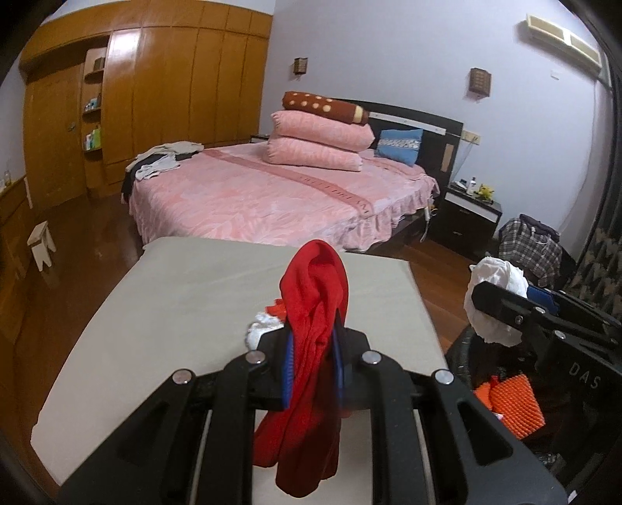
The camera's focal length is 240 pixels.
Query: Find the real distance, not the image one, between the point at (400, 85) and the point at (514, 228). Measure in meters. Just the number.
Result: 1.66
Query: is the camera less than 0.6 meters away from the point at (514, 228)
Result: no
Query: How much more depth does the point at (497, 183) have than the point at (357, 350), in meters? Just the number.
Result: 1.45
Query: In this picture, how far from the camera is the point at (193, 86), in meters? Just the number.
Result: 2.18
